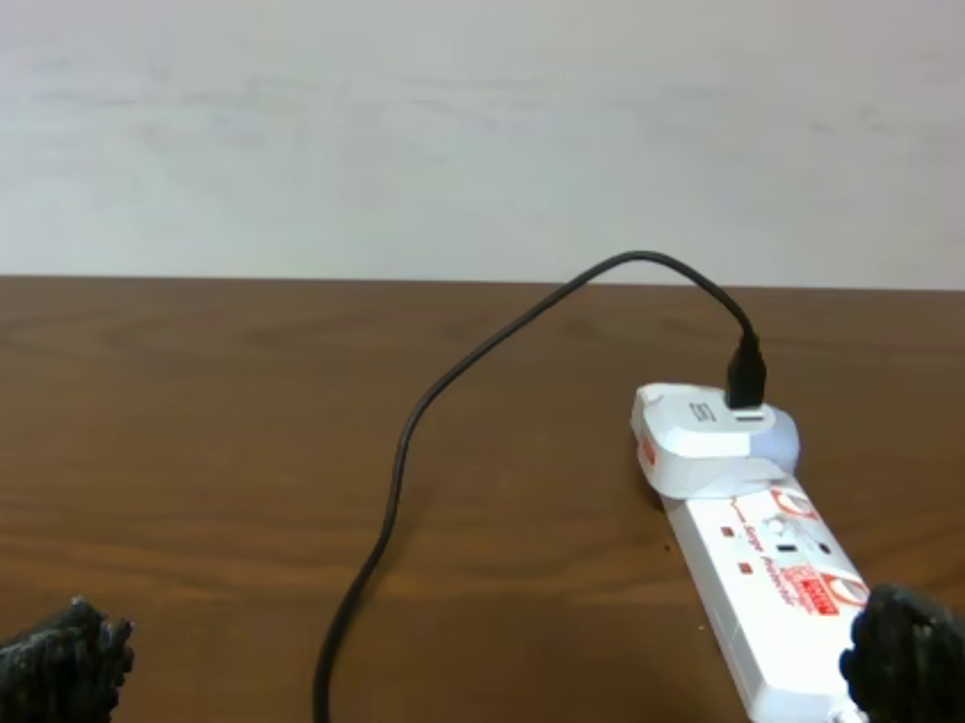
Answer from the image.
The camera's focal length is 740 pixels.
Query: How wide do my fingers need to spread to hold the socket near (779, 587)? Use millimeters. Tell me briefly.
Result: The breadth of the socket near (779, 587) is about 65 mm.
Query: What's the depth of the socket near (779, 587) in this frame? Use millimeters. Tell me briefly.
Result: The depth at the socket near (779, 587) is 295 mm.
